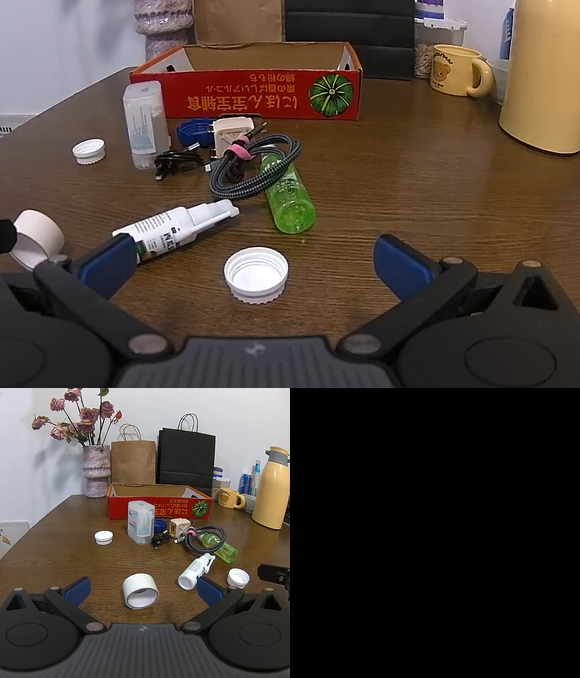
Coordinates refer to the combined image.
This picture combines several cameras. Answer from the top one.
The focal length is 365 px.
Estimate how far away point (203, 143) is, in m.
0.420
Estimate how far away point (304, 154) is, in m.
0.403
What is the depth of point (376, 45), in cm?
65.6
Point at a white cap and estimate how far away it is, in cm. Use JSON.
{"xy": [256, 275], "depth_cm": 22.2}
